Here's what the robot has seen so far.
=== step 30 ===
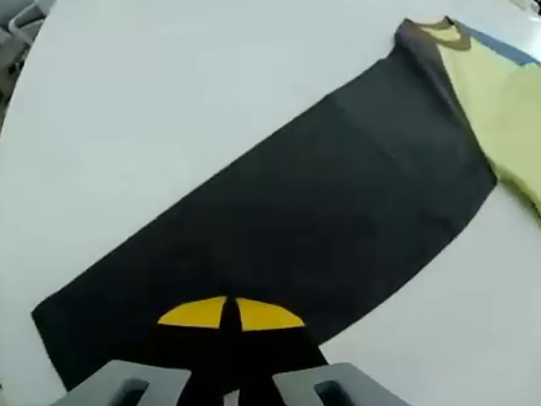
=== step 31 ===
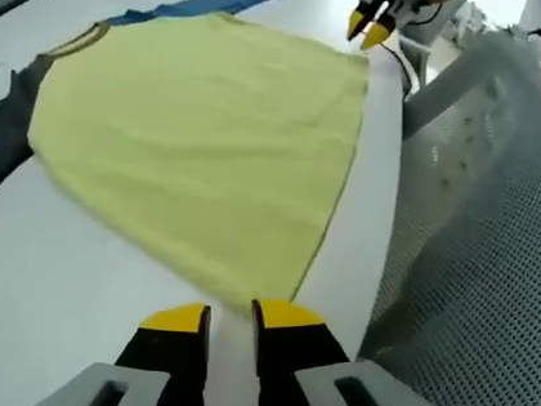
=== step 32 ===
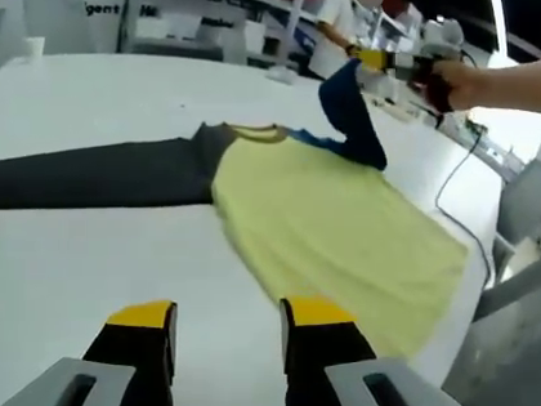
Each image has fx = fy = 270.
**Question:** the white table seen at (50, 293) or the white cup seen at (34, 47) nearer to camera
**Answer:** white table

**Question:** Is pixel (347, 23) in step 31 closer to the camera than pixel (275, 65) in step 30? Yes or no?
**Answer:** No.

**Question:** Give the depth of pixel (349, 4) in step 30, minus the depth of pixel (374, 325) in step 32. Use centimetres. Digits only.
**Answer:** 5.9

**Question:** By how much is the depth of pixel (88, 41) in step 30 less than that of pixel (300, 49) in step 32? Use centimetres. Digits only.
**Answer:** 298.8

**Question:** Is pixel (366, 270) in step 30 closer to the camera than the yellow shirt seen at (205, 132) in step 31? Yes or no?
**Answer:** Yes.

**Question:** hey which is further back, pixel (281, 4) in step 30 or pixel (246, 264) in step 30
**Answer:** pixel (281, 4) in step 30

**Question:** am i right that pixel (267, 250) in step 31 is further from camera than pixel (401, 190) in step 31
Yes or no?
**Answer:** No.

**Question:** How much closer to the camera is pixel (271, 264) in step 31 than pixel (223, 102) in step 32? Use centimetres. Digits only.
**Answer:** 41.5

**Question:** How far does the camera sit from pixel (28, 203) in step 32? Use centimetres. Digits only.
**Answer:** 18.5

